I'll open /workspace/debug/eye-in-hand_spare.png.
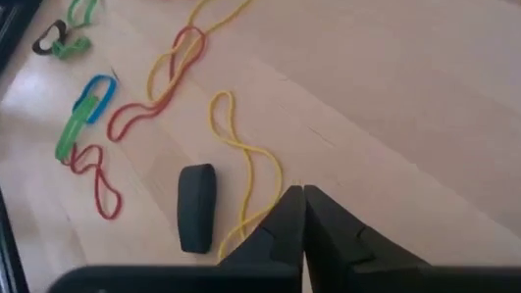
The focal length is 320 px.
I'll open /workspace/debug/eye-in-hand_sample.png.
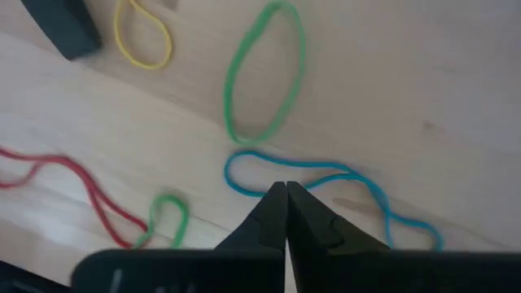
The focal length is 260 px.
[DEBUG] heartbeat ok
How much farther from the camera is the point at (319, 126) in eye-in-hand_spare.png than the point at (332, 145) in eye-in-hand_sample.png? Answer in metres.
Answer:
0.049 m.
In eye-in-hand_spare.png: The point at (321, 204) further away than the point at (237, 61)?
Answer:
No.
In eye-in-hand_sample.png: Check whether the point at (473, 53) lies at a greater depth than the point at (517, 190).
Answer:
No.
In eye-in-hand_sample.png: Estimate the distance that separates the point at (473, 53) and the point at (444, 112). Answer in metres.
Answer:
0.029 m.
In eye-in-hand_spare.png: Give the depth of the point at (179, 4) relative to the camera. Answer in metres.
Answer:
0.308 m.
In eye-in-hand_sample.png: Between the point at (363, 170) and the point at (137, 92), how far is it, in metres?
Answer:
0.136 m.
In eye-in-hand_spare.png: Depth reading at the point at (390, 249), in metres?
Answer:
0.065 m.
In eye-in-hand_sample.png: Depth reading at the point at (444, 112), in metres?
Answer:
0.135 m.
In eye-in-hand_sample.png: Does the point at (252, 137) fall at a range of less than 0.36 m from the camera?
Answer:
Yes.
